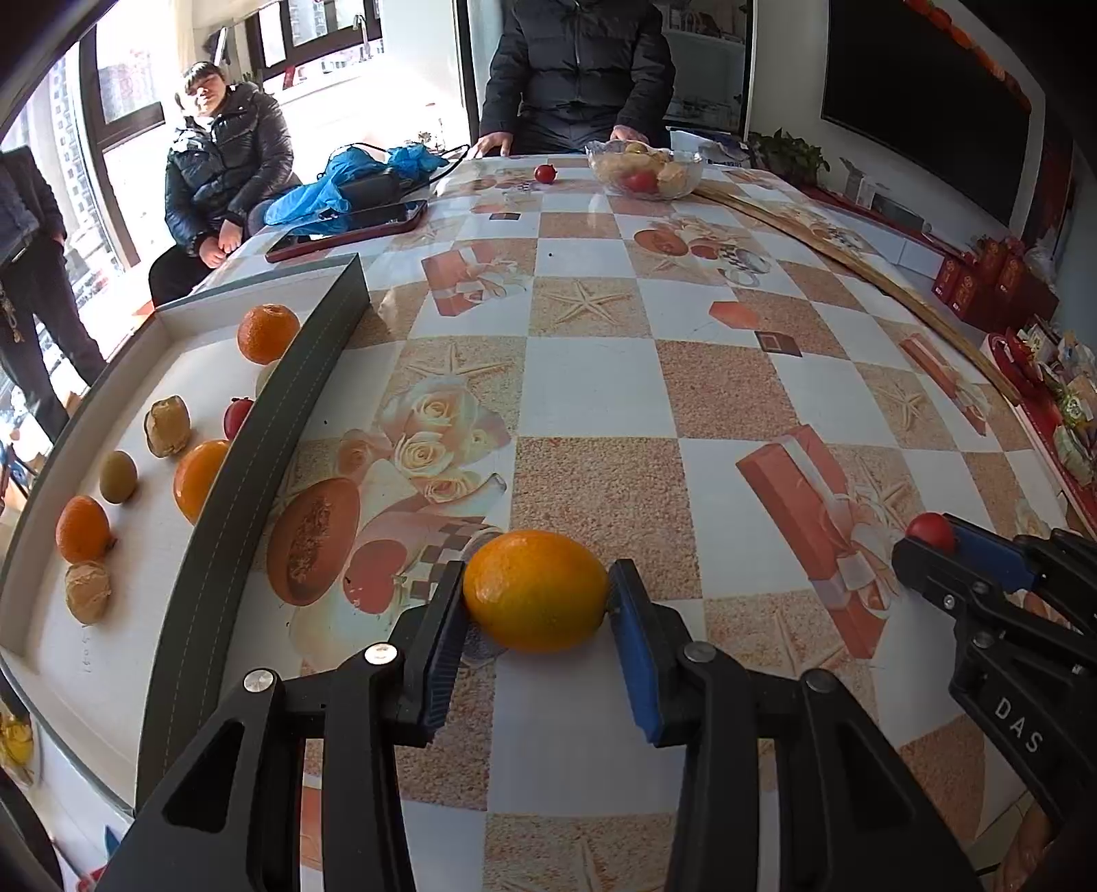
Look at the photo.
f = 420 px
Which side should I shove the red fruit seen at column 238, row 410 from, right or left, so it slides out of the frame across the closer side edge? Right.
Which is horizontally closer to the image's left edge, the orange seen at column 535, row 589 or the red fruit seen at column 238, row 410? The red fruit.
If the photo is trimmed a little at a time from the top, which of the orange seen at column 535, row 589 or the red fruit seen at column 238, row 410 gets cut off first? The red fruit.
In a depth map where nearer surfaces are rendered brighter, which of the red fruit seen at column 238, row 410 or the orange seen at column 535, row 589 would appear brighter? The orange.
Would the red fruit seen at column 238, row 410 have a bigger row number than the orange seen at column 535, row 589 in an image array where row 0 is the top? No.
